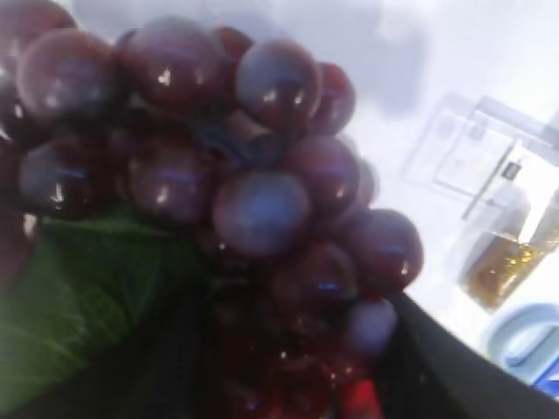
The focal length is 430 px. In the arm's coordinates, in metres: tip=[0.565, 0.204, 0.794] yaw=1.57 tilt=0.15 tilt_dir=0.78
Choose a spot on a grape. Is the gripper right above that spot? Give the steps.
Grape: pixel (262, 209)
Going straight down, the gripper lands at: (288, 308)
Gap right in the image ~ -0.008 m
Gap up in the image ~ 0.043 m
Image right, in the arm's axes = (cos(yaw), sin(yaw)) = (cos(1.57), sin(1.57)) = (0.001, 1.000)
Image up, in the arm's axes = (-sin(yaw), cos(yaw)) = (-1.000, 0.001)
Move = gap right * image right + gap up * image up = -0.008 * (0.001, 1.000) + 0.043 * (-1.000, 0.001) = (-0.043, -0.008) m
New position = tip + move = (0.565, 0.204) + (-0.043, -0.008) = (0.522, 0.196) m
Length of the move = sqrt((-0.043)**2 + (-0.008)**2) = 0.044 m
Lined up (within 0.02 m)? 0.044 >= 0.02, so no
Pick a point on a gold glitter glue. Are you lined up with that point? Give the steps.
Gold glitter glue: pixel (498, 271)
Going straight down, the gripper lands at: (288, 308)
Gap right in the image ~ 0.075 m
Gap up in the image ~ -0.008 m, ignoring height (the point only appears above the landing spot because of the viewpoint)
Image right, in the arm's axes = (cos(yaw), sin(yaw)) = (cos(1.57), sin(1.57)) = (0.001, 1.000)
Image up, in the arm's axes = (-sin(yaw), cos(yaw)) = (-1.000, 0.001)
Move = gap right * image right + gap up * image up = 0.075 * (0.001, 1.000) + (-0.008) * (-1.000, 0.001) = (0.008, 0.075) m
New position = tip + move = (0.565, 0.204) + (0.008, 0.075) = (0.573, 0.279) m
Length of the move = sqrt(0.008**2 + 0.075**2) = 0.075 m
Lined up (within 0.02 m)? 0.075 >= 0.02, so no
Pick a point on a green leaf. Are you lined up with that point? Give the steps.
Green leaf: pixel (79, 305)
Going straight down, the gripper lands at: (288, 308)
Gap right in the image ~ -0.047 m
Gap up in the image ~ 0.020 m
Image right, in the arm's axes = (cos(yaw), sin(yaw)) = (cos(1.57), sin(1.57)) = (0.001, 1.000)
Image up, in the arm's axes = (-sin(yaw), cos(yaw)) = (-1.000, 0.001)
Move = gap right * image right + gap up * image up = -0.047 * (0.001, 1.000) + 0.020 * (-1.000, 0.001) = (-0.020, -0.047) m
New position = tip + move = (0.565, 0.204) + (-0.020, -0.047) = (0.545, 0.157) m
Length of the move = sqrt((-0.020)**2 + (-0.047)**2) = 0.051 m
Lined up (within 0.02 m)? 0.051 >= 0.02, so no
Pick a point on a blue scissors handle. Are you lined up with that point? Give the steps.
Blue scissors handle: pixel (528, 340)
Going straight down, the gripper lands at: (288, 308)
Gap right in the image ~ 0.104 m
Gap up in the image ~ -0.052 m
Image right, in the arm's axes = (cos(yaw), sin(yaw)) = (cos(1.57), sin(1.57)) = (0.001, 1.000)
Image up, in the arm's axes = (-sin(yaw), cos(yaw)) = (-1.000, 0.001)
Move = gap right * image right + gap up * image up = 0.104 * (0.001, 1.000) + (-0.052) * (-1.000, 0.001) = (0.052, 0.104) m
New position = tip + move = (0.565, 0.204) + (0.052, 0.104) = (0.617, 0.308) m
Length of the move = sqrt(0.052**2 + 0.104**2) = 0.116 m
Lined up (within 0.02 m)? 0.116 >= 0.02, so no
